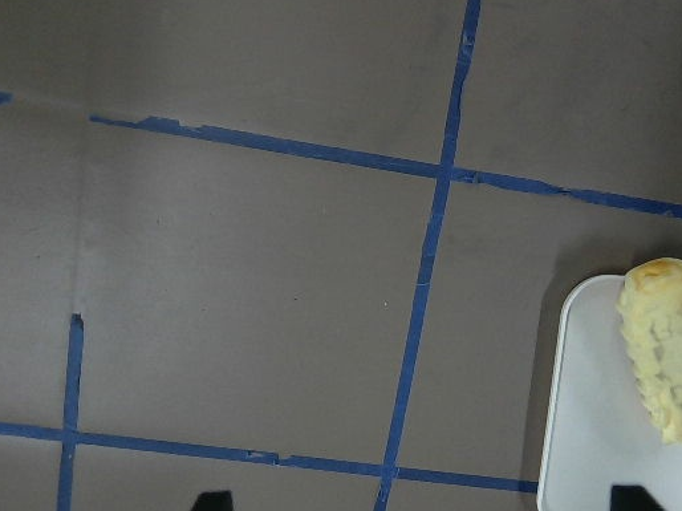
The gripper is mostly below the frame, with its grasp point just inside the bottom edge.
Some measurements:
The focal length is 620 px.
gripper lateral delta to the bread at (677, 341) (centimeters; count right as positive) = 20.3
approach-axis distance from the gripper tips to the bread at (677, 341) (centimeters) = 27.6
